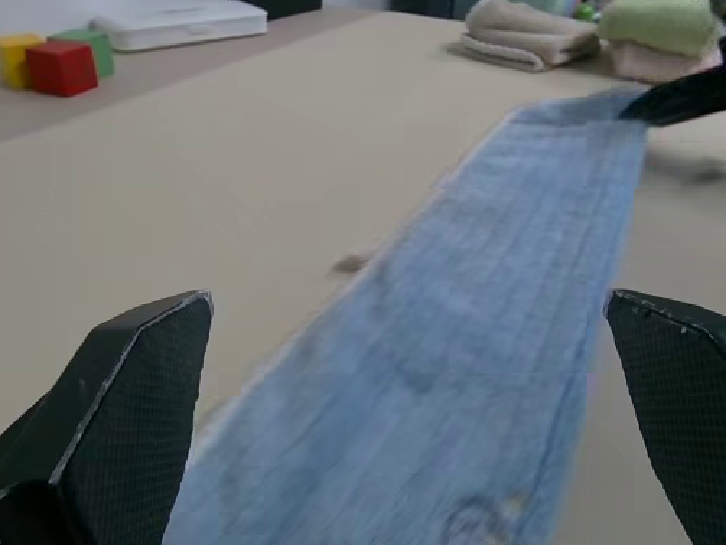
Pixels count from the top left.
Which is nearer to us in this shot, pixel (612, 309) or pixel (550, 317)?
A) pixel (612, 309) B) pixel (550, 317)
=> A)
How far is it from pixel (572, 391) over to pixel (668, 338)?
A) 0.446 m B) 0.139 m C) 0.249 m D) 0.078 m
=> B)
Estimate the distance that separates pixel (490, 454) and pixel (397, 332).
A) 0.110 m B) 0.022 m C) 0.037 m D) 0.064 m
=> D)
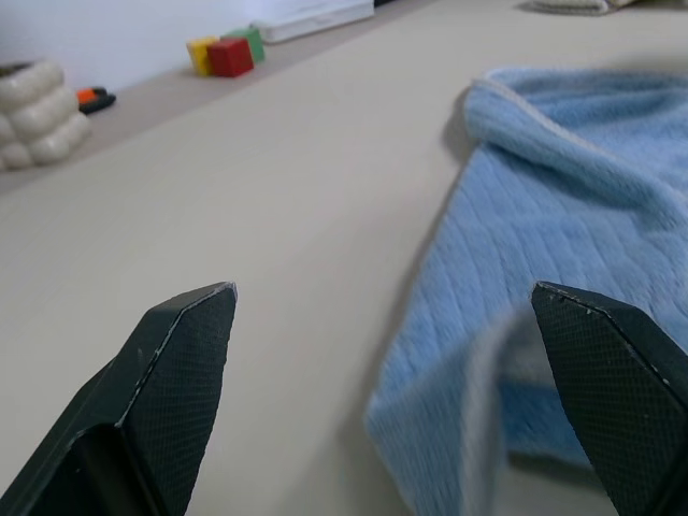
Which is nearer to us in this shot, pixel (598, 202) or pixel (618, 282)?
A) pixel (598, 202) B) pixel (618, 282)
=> B)
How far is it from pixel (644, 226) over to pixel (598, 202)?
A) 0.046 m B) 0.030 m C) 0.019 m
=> B)
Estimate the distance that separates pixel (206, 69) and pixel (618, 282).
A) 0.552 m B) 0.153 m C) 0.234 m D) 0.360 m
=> A)
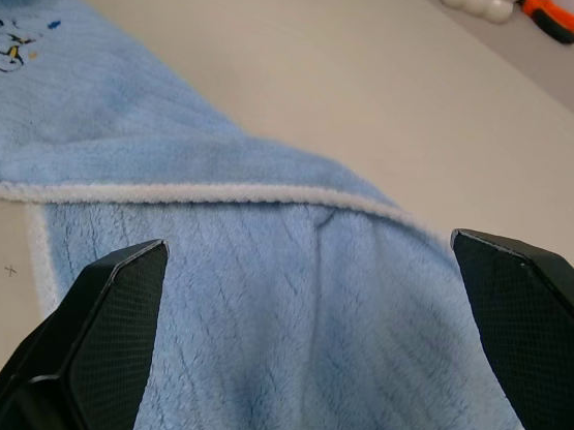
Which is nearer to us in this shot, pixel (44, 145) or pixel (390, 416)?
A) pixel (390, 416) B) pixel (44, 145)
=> A)
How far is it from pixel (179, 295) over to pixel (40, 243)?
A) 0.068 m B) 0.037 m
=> A)
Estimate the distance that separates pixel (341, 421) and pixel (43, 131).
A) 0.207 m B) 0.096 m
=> A)
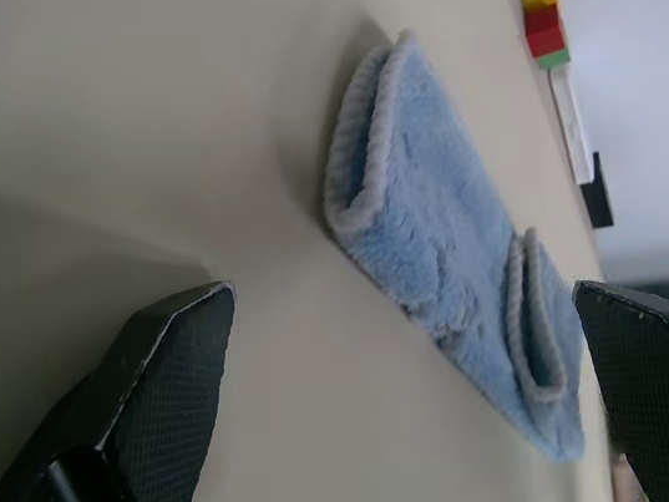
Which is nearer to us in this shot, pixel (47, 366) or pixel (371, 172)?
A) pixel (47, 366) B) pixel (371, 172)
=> A)
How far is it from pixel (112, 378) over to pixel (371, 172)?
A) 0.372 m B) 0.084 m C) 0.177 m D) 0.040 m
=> B)
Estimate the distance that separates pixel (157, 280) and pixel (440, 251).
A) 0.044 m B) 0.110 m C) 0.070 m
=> B)
